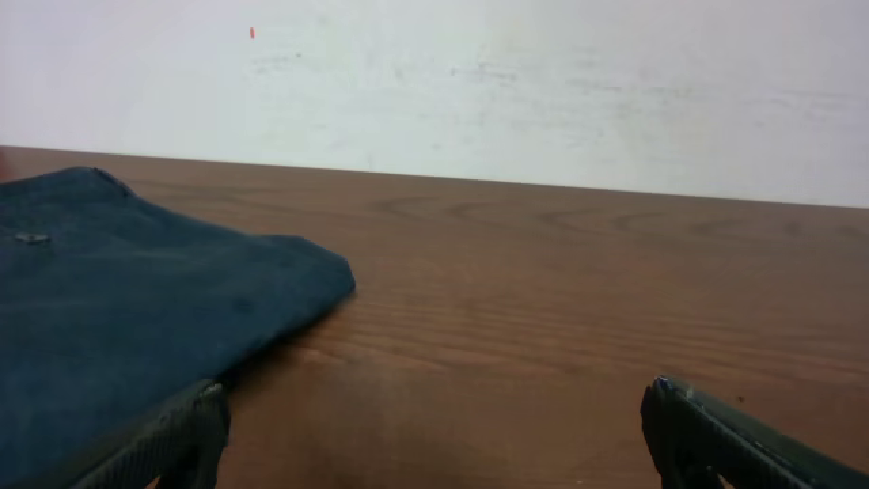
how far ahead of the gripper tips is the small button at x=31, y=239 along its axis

19.1 cm

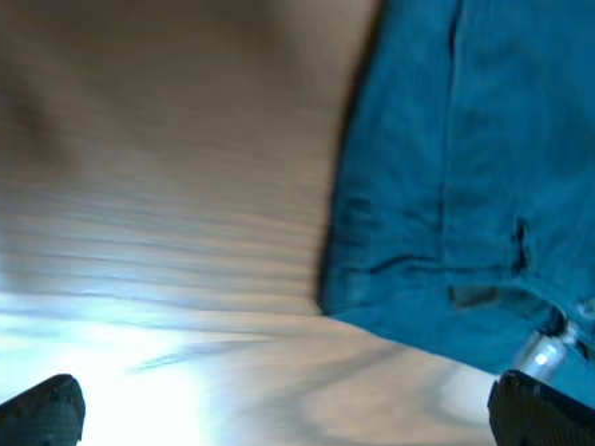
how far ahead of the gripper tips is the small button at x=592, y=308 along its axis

17.4 cm

